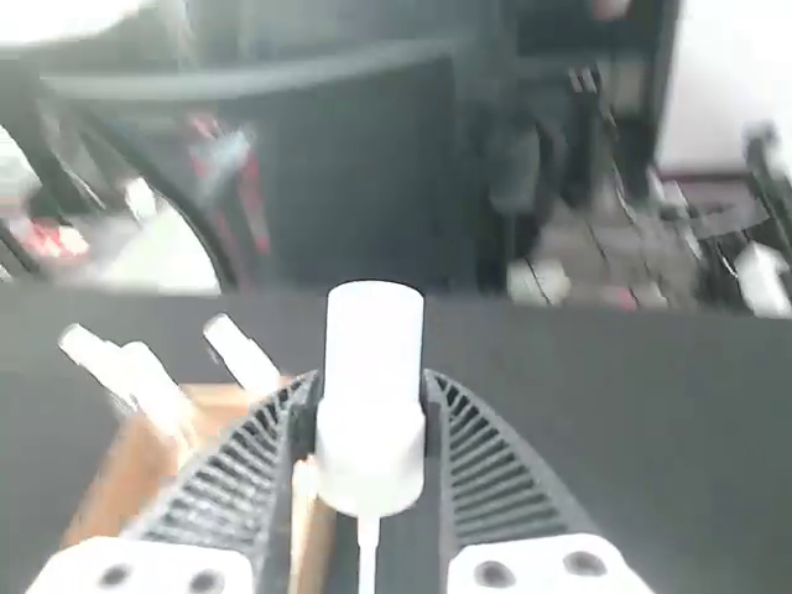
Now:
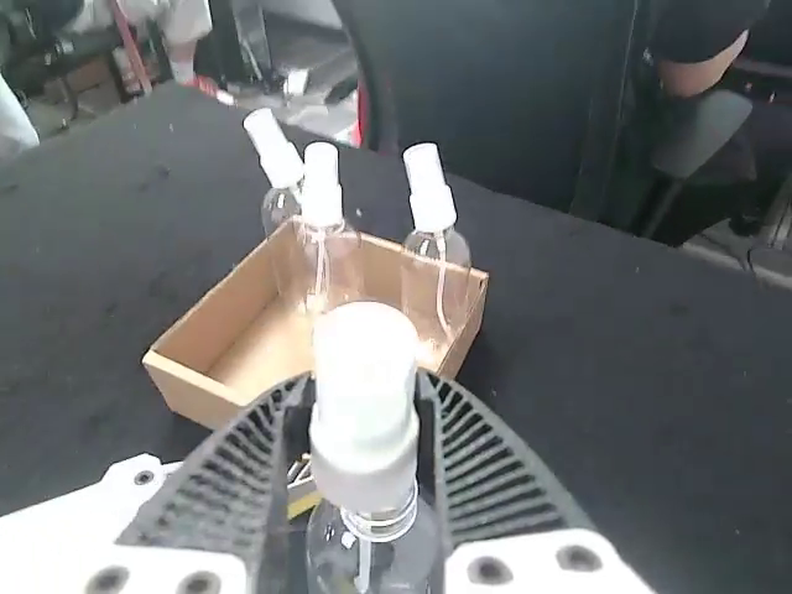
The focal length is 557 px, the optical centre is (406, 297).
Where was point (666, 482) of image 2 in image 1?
hidden
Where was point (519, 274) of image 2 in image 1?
hidden
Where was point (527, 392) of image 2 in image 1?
hidden
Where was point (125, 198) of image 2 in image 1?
out of view
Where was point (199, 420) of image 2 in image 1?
out of view
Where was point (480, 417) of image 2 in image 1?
on the gripper
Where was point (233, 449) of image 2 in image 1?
on the gripper
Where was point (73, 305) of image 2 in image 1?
out of view
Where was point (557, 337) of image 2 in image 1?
hidden
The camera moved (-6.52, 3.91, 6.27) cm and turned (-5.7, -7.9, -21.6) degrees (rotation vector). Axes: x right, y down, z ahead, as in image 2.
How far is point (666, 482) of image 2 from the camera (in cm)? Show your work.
In image 1: hidden, so can't triangulate
Estimated depth ~ 30.4 cm
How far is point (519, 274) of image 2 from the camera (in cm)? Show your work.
In image 1: hidden, so can't triangulate
Estimated depth ~ 41.0 cm
